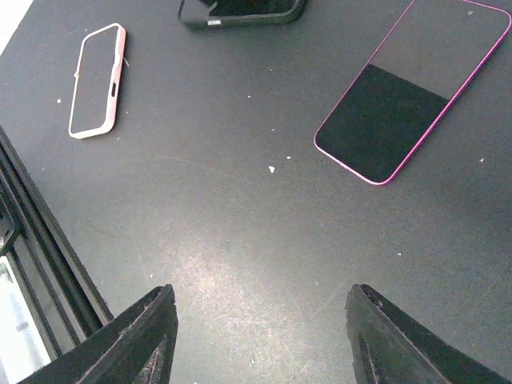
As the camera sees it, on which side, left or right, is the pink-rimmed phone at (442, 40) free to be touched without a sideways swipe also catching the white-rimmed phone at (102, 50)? right
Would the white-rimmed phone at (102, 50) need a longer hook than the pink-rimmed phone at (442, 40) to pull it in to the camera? yes
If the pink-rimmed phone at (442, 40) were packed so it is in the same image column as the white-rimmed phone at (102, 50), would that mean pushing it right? no
